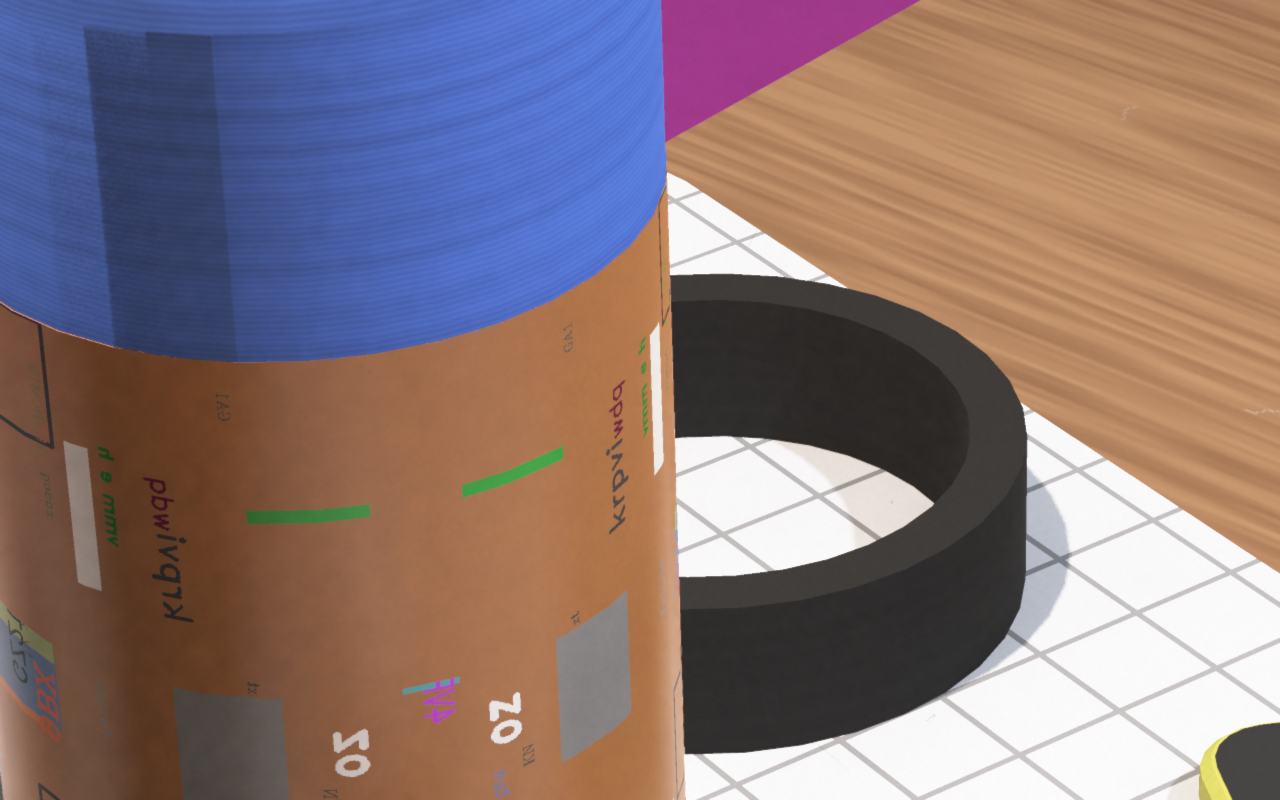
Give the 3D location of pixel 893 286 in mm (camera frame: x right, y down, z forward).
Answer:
(41, -18, 797)

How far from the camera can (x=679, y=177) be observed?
83.0cm

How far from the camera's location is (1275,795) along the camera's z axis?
25.95 inches

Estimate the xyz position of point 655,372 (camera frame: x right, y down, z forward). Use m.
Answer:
(0.002, -0.003, 0.516)

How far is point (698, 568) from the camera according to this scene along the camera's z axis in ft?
2.381

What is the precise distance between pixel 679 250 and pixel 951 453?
0.308 ft

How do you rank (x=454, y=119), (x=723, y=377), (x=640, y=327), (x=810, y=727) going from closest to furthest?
(x=454, y=119) < (x=640, y=327) < (x=810, y=727) < (x=723, y=377)

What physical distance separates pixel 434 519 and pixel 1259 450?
278mm

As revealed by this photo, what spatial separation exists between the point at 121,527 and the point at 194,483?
0.036ft

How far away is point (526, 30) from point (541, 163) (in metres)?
0.015

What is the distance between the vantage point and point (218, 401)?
48.7 cm

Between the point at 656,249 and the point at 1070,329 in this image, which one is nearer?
the point at 656,249

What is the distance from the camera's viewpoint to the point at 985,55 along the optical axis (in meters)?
0.865

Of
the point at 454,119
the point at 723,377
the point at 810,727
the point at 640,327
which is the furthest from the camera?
the point at 723,377

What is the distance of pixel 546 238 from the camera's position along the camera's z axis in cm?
48.9

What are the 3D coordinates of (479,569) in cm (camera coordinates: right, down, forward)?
(-1.6, 1.7, 50.2)

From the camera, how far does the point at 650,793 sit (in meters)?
0.537

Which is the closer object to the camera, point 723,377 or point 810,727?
point 810,727

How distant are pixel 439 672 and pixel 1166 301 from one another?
30.5cm

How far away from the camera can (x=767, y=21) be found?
284.7 cm

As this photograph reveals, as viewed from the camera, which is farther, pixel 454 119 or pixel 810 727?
pixel 810 727

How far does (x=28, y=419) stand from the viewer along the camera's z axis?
0.500 m

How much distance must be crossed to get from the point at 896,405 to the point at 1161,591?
0.167 feet
